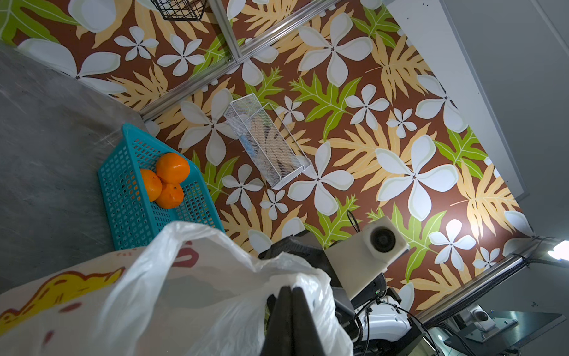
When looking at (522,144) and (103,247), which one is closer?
(103,247)

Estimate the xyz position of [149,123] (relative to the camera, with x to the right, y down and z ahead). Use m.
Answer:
(-0.483, -0.181, 0.778)

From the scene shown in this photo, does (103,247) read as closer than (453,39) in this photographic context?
Yes

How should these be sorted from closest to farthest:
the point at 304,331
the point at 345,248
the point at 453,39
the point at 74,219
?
1. the point at 304,331
2. the point at 345,248
3. the point at 74,219
4. the point at 453,39

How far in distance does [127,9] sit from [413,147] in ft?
2.799

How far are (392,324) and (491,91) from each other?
3.457ft

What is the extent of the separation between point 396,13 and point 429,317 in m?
1.055

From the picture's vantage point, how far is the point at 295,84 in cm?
76.3

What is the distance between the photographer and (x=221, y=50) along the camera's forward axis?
2.386ft

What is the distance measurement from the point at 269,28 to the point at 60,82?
23.51 inches

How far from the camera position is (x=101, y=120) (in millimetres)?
533

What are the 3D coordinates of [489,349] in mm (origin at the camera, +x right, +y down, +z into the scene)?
(520, 406, 519)

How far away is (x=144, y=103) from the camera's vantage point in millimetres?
747

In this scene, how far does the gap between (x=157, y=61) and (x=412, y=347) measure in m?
0.904

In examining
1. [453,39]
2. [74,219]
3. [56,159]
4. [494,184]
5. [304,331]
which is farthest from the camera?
[453,39]

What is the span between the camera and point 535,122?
89.4cm

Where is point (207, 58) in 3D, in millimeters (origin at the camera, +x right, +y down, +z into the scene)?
(-258, -376, 727)

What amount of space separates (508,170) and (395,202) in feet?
2.198

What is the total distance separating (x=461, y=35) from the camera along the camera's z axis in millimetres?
888

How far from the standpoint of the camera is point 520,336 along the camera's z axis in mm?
512

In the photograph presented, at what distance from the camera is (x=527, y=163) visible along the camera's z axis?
36.00 inches

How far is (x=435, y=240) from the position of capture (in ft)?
2.212

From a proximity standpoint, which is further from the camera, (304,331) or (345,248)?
(345,248)
